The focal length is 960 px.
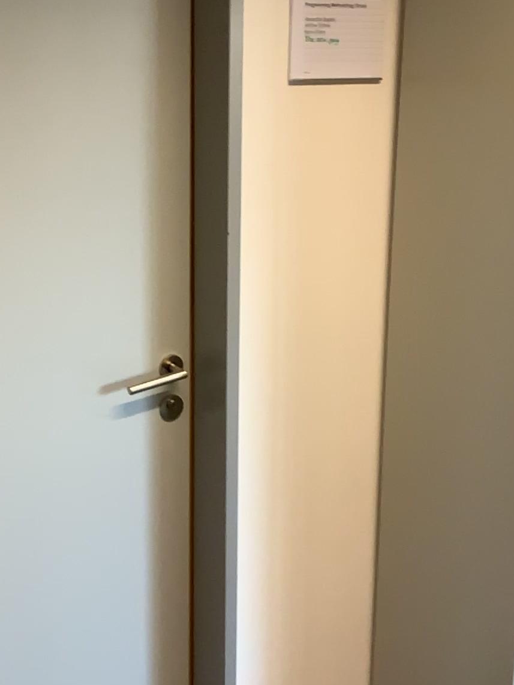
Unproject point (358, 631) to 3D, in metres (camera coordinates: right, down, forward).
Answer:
(0.22, 0.64, 2.22)

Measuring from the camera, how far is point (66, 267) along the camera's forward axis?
175 centimetres

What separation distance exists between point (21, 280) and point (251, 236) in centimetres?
43

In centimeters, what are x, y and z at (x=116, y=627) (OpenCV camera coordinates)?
(-29, 59, 203)

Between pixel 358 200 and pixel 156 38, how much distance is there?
0.51 metres

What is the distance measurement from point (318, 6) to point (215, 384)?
74cm

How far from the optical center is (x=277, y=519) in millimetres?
2001

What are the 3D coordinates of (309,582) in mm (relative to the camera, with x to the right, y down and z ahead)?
(109, 504, 2093)

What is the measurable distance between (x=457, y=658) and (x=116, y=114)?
1.24 metres

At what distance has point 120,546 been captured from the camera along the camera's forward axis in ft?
6.53

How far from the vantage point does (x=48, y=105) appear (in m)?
1.65

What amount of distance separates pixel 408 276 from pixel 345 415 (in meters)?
0.33

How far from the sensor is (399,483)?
2.02 m

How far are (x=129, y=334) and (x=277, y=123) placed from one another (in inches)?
19.7

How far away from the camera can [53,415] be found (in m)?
1.82

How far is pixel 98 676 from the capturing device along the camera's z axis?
204cm

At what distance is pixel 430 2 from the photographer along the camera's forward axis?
1.74 metres

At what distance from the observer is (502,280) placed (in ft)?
5.57
